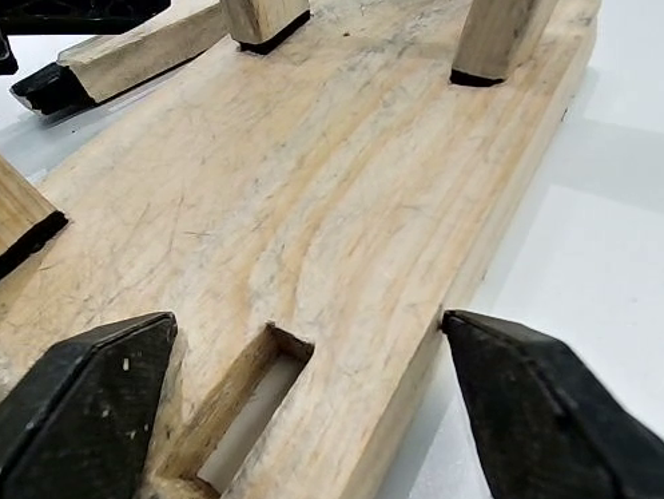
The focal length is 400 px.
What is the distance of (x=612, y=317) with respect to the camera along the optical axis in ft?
0.394

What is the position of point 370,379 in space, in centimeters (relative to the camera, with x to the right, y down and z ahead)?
(0.8, 2.7, 8.2)

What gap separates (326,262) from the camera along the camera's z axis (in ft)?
0.342

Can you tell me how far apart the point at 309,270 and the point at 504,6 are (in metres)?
0.100

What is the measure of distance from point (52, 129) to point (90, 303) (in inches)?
6.93

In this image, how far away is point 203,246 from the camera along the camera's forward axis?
115mm

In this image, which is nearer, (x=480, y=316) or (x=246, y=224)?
(x=480, y=316)

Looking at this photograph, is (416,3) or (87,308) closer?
(87,308)

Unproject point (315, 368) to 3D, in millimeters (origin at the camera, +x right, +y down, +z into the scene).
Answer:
(-3, 26, 85)

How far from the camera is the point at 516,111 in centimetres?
13.1

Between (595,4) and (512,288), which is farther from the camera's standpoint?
(595,4)

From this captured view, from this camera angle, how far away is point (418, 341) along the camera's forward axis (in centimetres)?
8.7

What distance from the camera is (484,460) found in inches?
2.91

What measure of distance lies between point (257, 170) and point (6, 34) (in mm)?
160

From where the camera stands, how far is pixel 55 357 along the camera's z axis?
2.50 inches

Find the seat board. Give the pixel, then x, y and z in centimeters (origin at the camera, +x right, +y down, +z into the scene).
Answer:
[330,208], at (-0.1, -1.2, 11.8)

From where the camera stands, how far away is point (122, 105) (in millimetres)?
236

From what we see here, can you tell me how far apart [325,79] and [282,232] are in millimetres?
76
